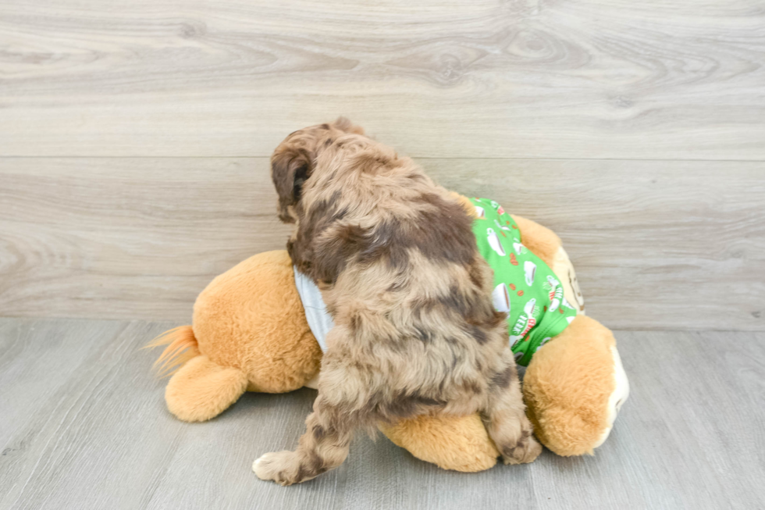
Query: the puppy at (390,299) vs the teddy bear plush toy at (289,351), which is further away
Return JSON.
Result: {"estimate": "teddy bear plush toy"}
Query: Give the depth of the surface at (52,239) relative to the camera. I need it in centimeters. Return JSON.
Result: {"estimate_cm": 79.4}
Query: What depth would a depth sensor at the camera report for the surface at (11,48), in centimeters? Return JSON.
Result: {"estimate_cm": 71.3}
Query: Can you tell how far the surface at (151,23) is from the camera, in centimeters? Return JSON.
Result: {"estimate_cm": 69.1}
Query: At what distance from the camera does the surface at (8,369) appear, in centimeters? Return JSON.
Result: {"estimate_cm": 75.7}
